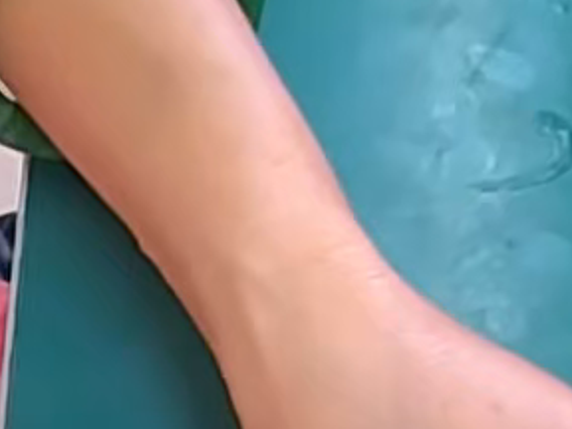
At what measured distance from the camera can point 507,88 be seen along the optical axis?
321mm

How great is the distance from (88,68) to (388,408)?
0.097m

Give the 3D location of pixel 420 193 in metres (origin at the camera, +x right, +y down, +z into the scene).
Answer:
(0.035, -0.005, 0.316)

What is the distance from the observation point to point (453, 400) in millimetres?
214

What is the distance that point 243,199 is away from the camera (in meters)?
0.234

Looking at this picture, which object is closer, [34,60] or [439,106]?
[34,60]

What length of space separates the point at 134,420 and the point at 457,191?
0.328 feet

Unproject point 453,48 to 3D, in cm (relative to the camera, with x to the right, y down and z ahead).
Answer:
(4.5, -4.5, 32.6)

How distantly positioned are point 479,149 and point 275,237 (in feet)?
0.340

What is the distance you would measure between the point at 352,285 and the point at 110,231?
0.090m

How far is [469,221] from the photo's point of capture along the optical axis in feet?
1.023

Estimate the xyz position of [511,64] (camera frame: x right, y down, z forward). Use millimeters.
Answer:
(61, -40, 324)

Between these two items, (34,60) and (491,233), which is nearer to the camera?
(34,60)

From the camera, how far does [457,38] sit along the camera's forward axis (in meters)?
0.327

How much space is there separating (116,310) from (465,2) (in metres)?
0.125

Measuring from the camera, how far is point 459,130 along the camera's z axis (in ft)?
1.046

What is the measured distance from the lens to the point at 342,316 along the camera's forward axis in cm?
22.2

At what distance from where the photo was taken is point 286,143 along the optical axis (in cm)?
24.1

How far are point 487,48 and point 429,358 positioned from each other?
5.16 inches

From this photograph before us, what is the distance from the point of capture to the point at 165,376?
0.293 meters
